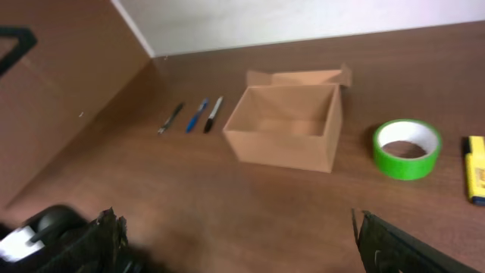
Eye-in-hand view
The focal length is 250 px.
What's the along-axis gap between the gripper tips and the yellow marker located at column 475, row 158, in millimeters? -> About 248 mm.
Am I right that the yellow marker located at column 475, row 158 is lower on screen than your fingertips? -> No.
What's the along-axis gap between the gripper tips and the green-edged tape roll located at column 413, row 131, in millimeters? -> About 308 mm.
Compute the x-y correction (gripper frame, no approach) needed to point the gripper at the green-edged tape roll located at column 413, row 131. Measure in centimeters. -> 29.0 cm to the right, then 9.3 cm down.
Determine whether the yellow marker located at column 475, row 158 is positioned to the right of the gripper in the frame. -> Yes.
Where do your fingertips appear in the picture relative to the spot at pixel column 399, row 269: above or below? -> Above.
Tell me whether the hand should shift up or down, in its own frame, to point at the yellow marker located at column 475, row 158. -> Down.
